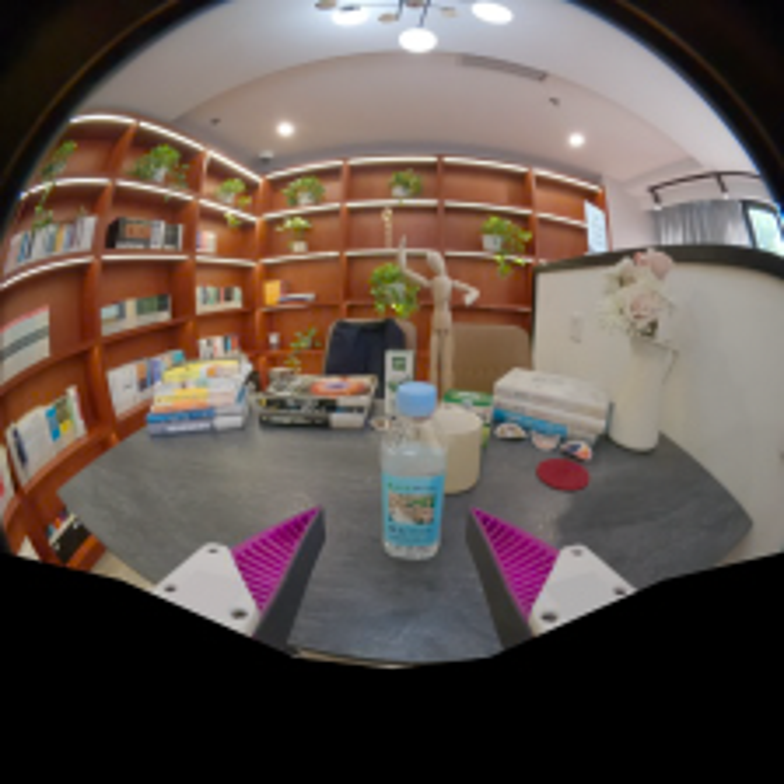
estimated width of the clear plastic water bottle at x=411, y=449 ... 4.8cm
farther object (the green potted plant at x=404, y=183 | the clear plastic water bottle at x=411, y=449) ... the green potted plant
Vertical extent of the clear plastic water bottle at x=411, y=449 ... 15.8cm
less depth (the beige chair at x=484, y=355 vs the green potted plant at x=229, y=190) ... the beige chair
